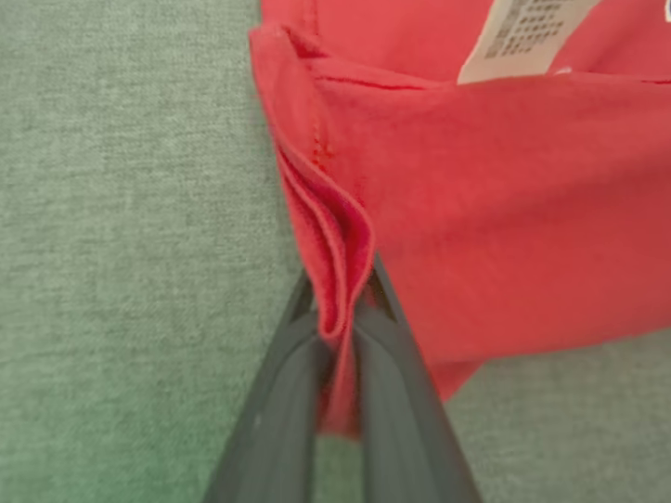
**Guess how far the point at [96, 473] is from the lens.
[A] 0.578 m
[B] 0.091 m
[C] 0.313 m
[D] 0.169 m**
B

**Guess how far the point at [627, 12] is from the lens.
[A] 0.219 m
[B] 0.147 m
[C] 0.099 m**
B

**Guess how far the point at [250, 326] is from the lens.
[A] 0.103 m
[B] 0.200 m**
A

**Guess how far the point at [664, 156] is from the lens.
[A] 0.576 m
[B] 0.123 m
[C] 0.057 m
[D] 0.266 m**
B

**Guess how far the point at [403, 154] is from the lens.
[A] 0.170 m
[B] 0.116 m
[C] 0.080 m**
B

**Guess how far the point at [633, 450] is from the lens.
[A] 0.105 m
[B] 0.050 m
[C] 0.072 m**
A

